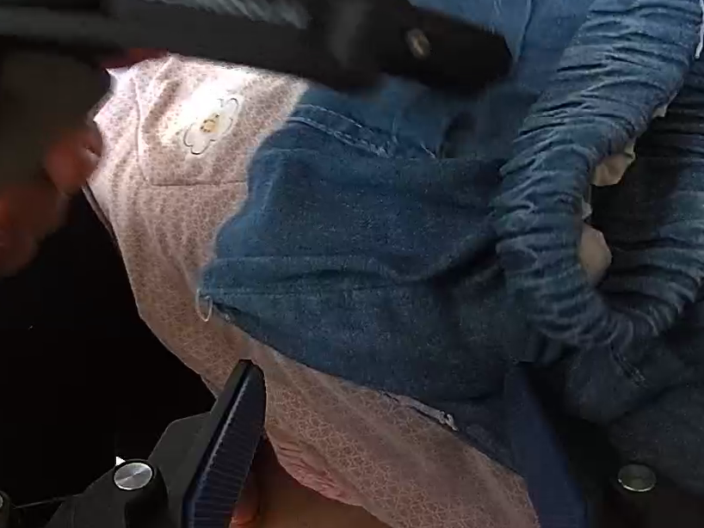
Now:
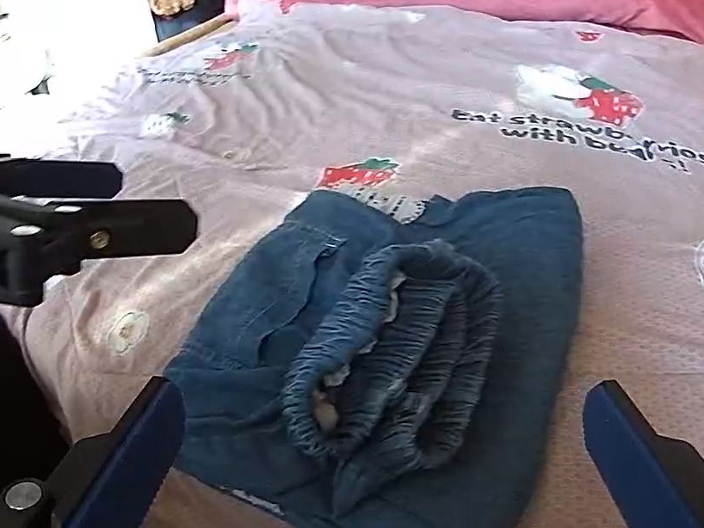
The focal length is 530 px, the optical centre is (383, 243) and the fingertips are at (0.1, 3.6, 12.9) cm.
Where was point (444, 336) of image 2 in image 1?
out of view
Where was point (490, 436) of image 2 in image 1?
out of view
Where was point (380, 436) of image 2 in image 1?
[703, 294]
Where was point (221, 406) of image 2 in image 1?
[372, 233]
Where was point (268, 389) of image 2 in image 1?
[468, 202]
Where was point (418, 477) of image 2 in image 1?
out of view
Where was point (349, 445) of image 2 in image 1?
[657, 320]
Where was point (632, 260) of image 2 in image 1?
out of view
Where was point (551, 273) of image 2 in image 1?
out of view
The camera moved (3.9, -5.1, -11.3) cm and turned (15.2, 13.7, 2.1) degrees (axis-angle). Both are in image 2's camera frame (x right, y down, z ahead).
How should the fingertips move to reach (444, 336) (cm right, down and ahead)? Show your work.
In image 1: out of view, so can't triangulate
Depth by eye ≈ 22.7 cm
Right of the camera = (x - centre x) · depth / focal length = (444 - 383) · 22.7 / 530 = 2.6 cm
Down from the camera = (y - centre y) · depth / focal length = (336 - 243) · 22.7 / 530 = 4.0 cm
From the fingertips = (right, down, depth) - fingertips = (2.6, 4.0, 22.7) - (0.1, 3.6, 12.9) = (2.5, 0.4, 9.8) cm
Between the fingers? no
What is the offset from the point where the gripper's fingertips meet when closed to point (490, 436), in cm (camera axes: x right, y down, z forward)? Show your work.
In image 1: out of view, so can't triangulate
Depth by eye ≈ 22.1 cm
Right of the camera ≈ 4.8 cm
Down from the camera ≈ 8.6 cm
From the fingertips = (right, down, depth) - fingertips = (4.8, 8.6, 22.1) - (0.1, 3.6, 12.9) = (4.7, 5.0, 9.2) cm
Between the fingers? no
